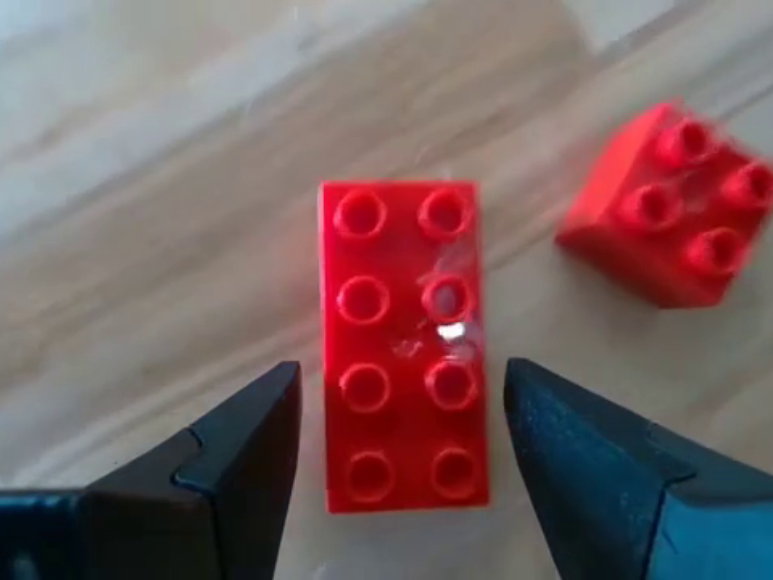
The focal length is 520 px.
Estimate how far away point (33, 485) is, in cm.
11.6
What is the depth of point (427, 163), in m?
0.13
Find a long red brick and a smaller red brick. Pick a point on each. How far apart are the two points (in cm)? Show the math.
Long red brick: at (403, 343), depth ~ 10.4 cm
Smaller red brick: at (672, 210), depth ~ 10.6 cm
Offset in the image plane ~ 6.2 cm
Depth offset = 10.6 - 10.4 = 0.2 cm
Straight-line distance = sqrt(offset in the image plane**2 + depth offset**2) = sqrt(6.2**2 + 0.2**2) = 6.2 cm
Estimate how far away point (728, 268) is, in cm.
10.6
